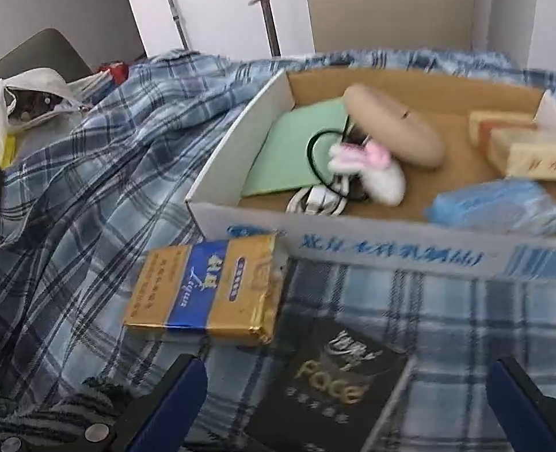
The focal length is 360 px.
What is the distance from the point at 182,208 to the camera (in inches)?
10.07

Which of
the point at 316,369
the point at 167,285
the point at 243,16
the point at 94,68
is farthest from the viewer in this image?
the point at 94,68

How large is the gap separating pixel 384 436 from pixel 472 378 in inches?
1.98

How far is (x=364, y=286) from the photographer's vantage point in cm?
18.4

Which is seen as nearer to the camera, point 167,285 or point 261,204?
point 167,285

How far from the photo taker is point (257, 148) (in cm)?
27.1

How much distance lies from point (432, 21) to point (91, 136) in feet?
3.362

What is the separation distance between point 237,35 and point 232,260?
1651 millimetres

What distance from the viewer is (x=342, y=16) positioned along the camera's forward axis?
963mm

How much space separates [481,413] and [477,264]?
7.6 cm

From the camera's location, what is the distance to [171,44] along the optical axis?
1583mm

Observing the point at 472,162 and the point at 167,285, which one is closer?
the point at 167,285

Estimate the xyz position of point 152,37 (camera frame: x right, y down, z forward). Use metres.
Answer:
(-0.687, -0.969, 1.568)

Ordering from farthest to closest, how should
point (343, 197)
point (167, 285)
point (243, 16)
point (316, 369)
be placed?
point (243, 16) → point (343, 197) → point (167, 285) → point (316, 369)

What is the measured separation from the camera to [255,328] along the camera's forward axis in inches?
5.80

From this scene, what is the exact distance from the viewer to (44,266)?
239mm

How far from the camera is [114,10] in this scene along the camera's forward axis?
8.559 ft

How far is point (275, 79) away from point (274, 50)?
1.125 m

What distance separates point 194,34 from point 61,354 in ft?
5.630

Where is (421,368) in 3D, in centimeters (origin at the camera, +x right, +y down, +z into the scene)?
(6.5, 6.6, 14.5)

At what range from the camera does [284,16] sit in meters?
1.417

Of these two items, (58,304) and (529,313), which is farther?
(58,304)

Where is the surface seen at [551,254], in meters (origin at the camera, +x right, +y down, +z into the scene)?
(0.131, 0.011, 0.134)
